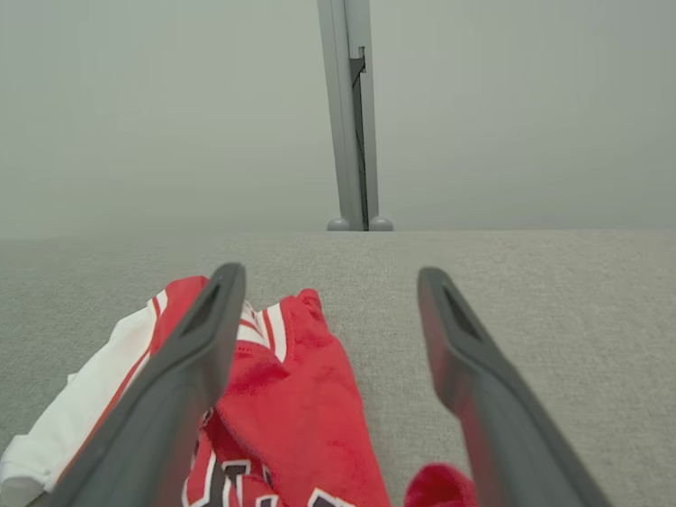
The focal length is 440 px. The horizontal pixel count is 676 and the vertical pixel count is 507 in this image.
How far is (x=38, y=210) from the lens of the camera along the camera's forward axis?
2.732 feet

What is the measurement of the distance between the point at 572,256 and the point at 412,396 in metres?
0.20

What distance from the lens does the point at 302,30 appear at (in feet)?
1.97

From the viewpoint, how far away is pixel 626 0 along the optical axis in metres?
0.51

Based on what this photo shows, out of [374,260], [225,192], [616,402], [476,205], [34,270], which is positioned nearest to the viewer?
[616,402]

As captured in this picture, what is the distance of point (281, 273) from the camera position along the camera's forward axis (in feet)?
1.17

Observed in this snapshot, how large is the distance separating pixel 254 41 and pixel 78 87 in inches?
12.16

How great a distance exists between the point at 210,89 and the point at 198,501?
24.82 inches

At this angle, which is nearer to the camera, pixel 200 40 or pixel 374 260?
pixel 374 260

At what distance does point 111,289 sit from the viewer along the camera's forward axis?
0.36m

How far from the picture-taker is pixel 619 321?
27.0 cm

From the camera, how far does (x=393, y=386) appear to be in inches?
9.36

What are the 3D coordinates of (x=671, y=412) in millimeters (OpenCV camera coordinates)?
(162, 78, 209)

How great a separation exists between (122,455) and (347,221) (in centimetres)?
68.4

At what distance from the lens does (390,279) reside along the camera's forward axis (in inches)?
13.19

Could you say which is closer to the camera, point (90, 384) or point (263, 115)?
point (90, 384)

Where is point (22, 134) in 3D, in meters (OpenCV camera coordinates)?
(-0.553, -0.208, 0.756)

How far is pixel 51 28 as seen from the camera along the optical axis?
2.147ft

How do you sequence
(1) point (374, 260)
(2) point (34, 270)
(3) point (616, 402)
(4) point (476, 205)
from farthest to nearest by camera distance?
(4) point (476, 205) → (2) point (34, 270) → (1) point (374, 260) → (3) point (616, 402)

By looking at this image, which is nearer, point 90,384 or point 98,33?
point 90,384

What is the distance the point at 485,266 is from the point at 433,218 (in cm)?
37.0

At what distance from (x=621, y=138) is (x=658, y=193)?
0.10 metres

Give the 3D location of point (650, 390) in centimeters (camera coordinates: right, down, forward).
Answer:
(16.1, 7.0, 22.2)
